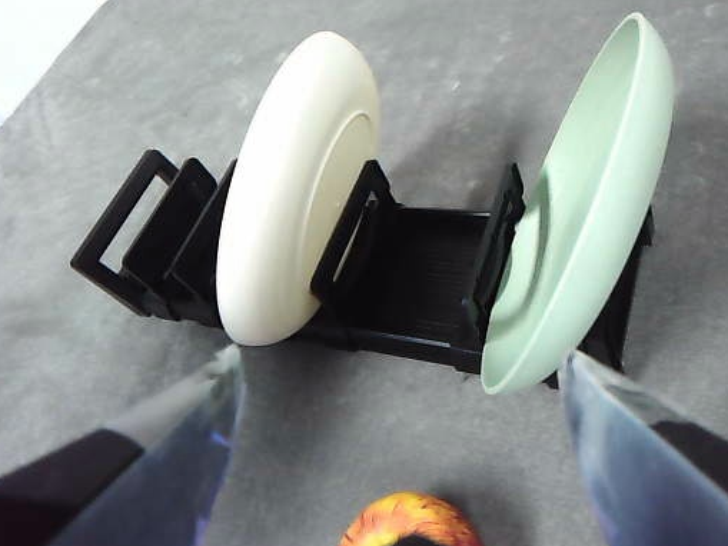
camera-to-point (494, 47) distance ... 56.3cm
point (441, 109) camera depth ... 54.9cm
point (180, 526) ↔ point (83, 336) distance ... 51.6cm
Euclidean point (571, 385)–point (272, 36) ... 68.6cm
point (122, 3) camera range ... 96.2cm
